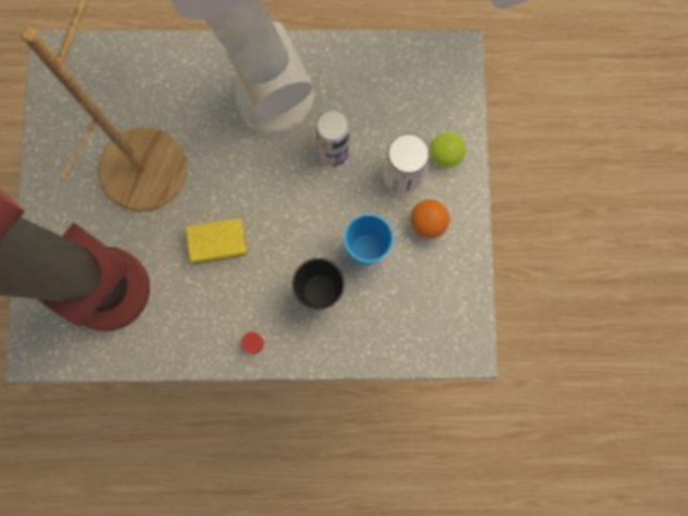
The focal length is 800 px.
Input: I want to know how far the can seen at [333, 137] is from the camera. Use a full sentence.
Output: The distance between the camera and the can seen at [333, 137] comes out to 4.0 feet.
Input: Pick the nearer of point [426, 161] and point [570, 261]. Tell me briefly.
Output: Depth-wise, of point [426, 161] and point [570, 261], the nearer is point [426, 161].
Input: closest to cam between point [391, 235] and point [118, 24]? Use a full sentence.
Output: Of point [391, 235] and point [118, 24], the camera is closer to point [391, 235].
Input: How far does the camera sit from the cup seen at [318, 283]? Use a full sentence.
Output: Judging by eye, the cup seen at [318, 283] is 4.3 feet from the camera.
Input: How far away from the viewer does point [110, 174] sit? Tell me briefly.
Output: The distance between the lens and point [110, 174] is 4.4 feet.
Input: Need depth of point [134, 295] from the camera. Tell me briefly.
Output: Point [134, 295] has a depth from the camera of 4.2 feet.
